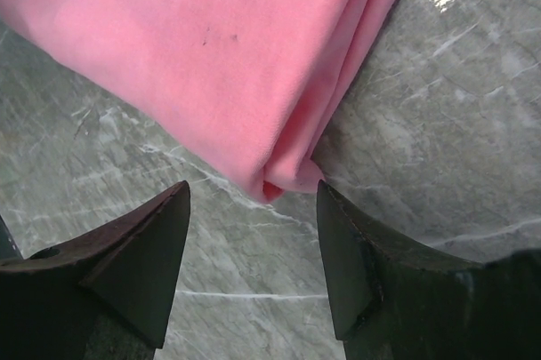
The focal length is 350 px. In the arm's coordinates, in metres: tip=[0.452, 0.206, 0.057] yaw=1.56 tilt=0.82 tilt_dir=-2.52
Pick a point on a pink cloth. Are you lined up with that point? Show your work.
Pink cloth: at (236, 37)
Spot straight below the gripper: (254, 188)
Gap right in the picture ≈ -0.013 m
Gap up in the picture ≈ 0.063 m
Picture right, in the arm's axes = (cos(yaw), sin(yaw)) = (cos(1.56), sin(1.56)) = (0.011, 1.000)
Picture up, in the arm's axes = (-sin(yaw), cos(yaw)) = (-1.000, 0.011)
Move = gap right × picture right + gap up × picture up = -0.013 × (0.011, 1.000) + 0.063 × (-1.000, 0.011) = (-0.063, -0.012) m
Target = tip + move = (0.452, 0.206) + (-0.063, -0.012) = (0.389, 0.194) m
Length of the move = √((-0.063)² + (-0.012)²) = 0.064 m
Lined up (within 0.02 m)? 0.064 ≥ 0.02, so no
